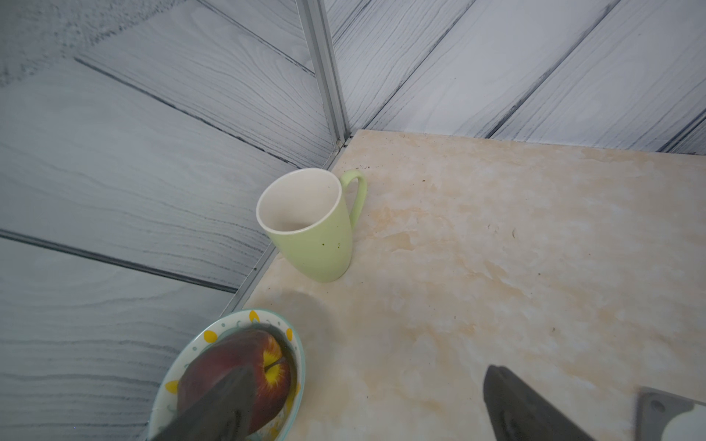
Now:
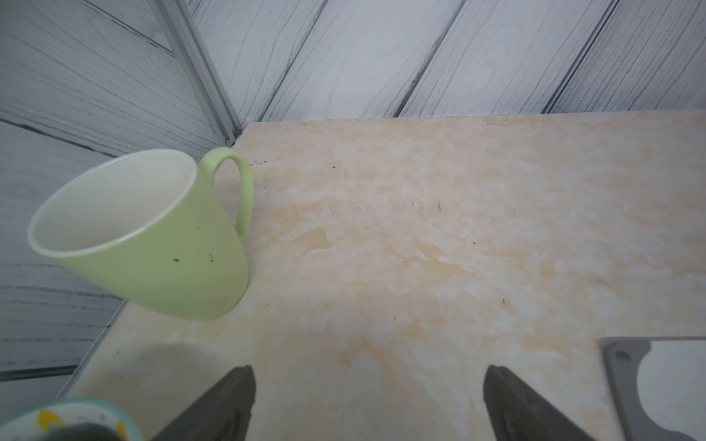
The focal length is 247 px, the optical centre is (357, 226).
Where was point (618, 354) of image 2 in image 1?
[654, 403]
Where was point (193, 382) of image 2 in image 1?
[313, 318]
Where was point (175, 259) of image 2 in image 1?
[323, 243]
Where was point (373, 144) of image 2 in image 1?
[461, 164]
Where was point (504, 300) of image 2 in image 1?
[555, 329]
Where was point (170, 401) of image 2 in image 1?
[300, 325]
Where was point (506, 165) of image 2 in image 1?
[595, 207]
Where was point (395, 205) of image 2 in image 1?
[472, 225]
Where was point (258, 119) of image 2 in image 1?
[365, 126]
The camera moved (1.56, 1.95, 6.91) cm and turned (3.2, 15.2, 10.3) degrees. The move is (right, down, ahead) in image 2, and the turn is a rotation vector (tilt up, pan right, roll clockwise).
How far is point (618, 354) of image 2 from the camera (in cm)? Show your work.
In image 1: (654, 403)
Lens distortion: small, but non-square pixels can throw off triangulation
Depth: about 15.7 cm
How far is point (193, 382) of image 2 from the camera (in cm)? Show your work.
In image 1: (313, 318)
Lens distortion: small, but non-square pixels can throw off triangulation
Depth: about 16.0 cm
